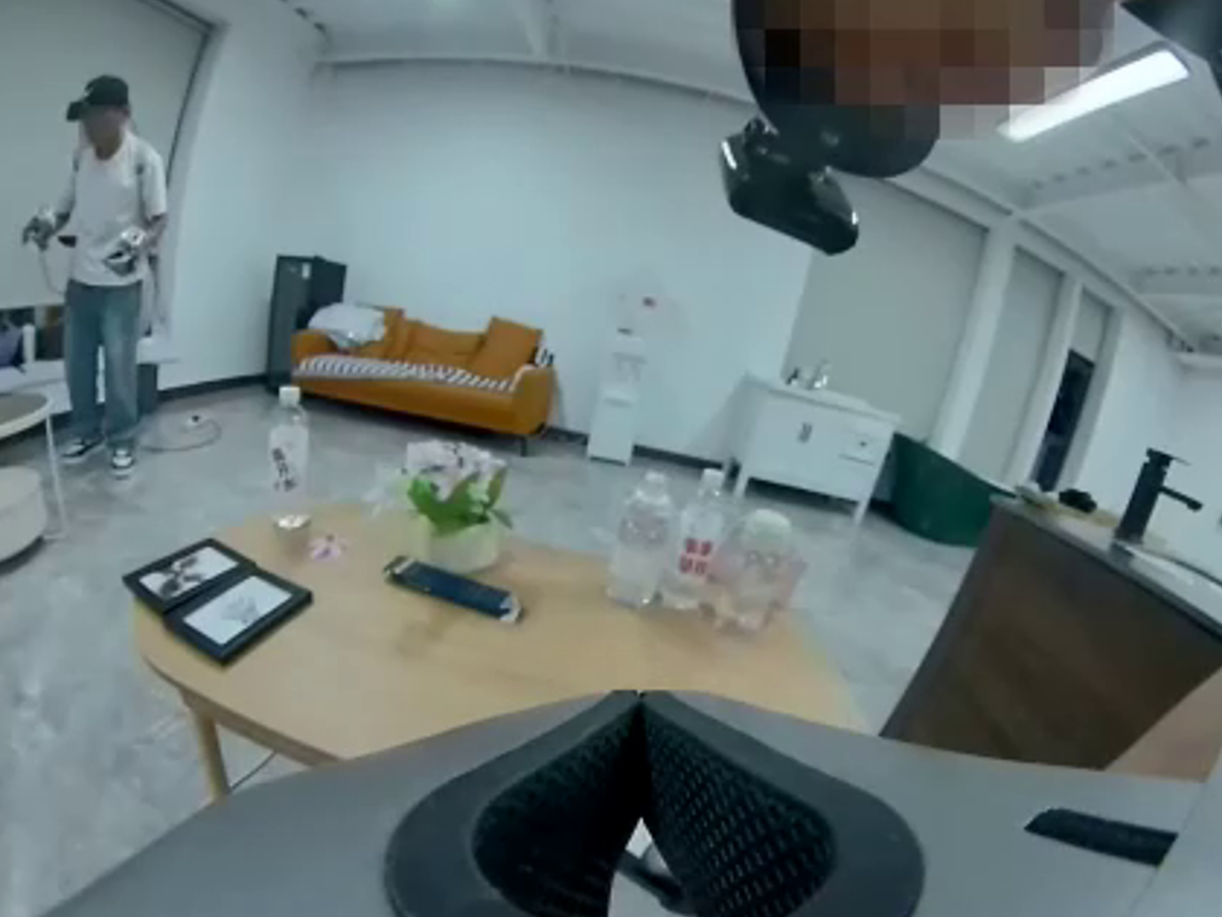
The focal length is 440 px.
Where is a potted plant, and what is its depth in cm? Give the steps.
Pixel: (452, 481)
Endpoints: (417, 510), (498, 502)
Apparent size = sqrt((498 - 417)^2 + (510 - 502)^2) = 81 px
True size: about 11.3 cm
Depth = focal length * true size / apparent size = 440 * 11.3 / 81 = 61.4 cm
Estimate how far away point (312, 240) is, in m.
2.743
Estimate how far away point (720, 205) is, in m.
2.740
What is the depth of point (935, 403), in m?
3.212
